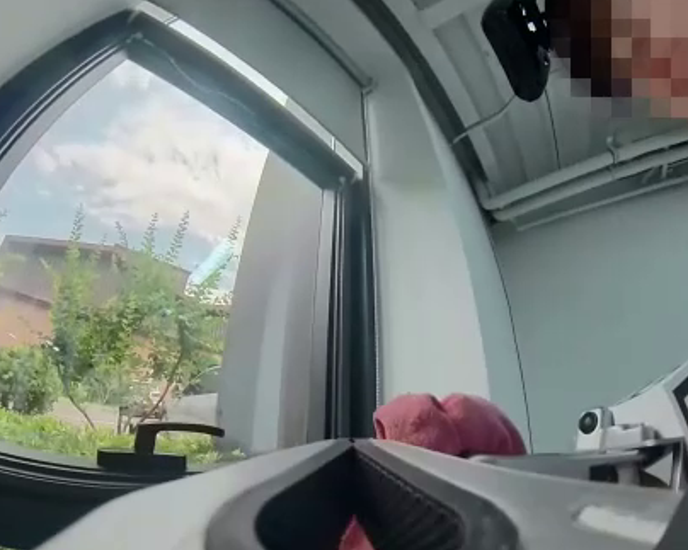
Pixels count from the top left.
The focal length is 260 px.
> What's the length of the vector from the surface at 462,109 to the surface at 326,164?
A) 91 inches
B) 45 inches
B
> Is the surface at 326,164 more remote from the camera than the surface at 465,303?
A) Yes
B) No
A
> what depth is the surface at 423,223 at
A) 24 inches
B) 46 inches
A
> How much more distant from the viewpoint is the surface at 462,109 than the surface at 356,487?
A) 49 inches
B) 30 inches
A
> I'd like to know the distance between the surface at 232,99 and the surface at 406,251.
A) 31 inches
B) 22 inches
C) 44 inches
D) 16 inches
B
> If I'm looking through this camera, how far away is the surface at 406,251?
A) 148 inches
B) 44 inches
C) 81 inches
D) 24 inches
D
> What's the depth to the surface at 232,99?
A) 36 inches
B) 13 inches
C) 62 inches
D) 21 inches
D
